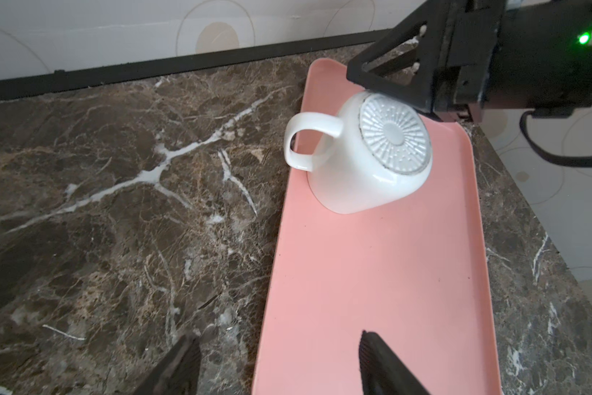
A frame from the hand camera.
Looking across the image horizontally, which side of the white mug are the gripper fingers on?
Left.
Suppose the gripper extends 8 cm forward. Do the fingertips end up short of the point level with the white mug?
Yep.
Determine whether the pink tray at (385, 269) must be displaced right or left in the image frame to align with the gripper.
Left.
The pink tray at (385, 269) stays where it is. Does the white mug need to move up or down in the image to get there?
Down.
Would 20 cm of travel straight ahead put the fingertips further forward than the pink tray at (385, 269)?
Yep.
